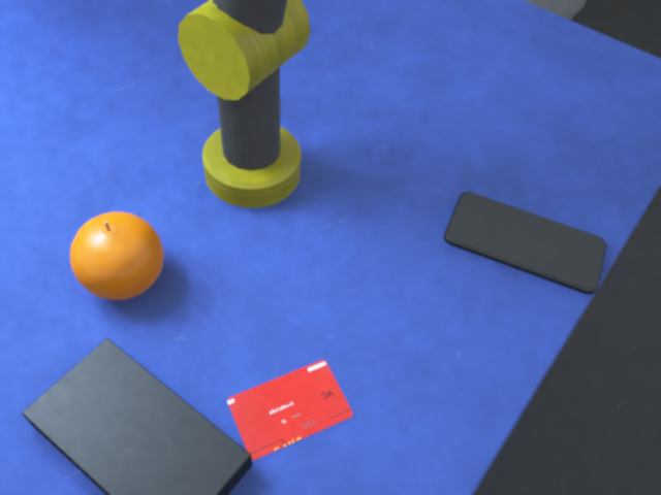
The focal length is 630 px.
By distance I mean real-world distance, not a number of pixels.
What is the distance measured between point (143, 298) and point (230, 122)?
173 millimetres

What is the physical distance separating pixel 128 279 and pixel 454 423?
0.283m

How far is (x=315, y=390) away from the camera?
19.71 inches

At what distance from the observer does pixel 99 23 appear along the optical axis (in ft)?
2.572

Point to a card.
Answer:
[288, 408]

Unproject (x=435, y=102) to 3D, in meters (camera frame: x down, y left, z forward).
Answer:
(-0.169, -0.122, 0.729)

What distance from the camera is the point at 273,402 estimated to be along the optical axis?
1.615ft

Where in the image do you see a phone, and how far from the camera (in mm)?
[527, 242], 598 mm

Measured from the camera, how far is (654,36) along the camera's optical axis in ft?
6.411

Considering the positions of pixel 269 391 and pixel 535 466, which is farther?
pixel 535 466

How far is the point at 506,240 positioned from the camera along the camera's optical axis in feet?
1.961

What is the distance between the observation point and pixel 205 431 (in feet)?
1.477

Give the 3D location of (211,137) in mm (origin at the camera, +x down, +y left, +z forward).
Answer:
(-109, 118, 621)

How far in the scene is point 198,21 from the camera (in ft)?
1.548

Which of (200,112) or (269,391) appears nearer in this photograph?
(269,391)

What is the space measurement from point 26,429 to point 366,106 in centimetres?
47.2

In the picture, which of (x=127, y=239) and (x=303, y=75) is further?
(x=303, y=75)

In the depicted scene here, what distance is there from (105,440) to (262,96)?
0.976 ft

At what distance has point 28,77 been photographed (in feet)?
2.338

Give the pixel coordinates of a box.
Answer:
(134, 431)
